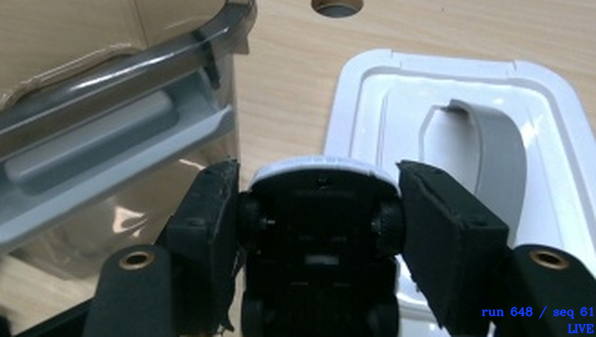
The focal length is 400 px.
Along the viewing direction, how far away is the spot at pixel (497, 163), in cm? About 20.1 cm.
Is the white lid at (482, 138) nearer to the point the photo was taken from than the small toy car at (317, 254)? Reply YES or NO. NO.
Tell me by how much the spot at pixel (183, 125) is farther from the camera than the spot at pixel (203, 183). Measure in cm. About 5.6 cm.
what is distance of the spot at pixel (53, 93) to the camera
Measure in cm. About 12.2 cm.
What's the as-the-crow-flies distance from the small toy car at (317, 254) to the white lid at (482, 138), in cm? About 15.0 cm.
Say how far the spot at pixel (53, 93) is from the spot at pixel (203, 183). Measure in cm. About 7.1 cm.
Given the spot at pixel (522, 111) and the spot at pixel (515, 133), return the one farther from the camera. The spot at pixel (522, 111).
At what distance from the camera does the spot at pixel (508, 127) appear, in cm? About 21.7 cm.
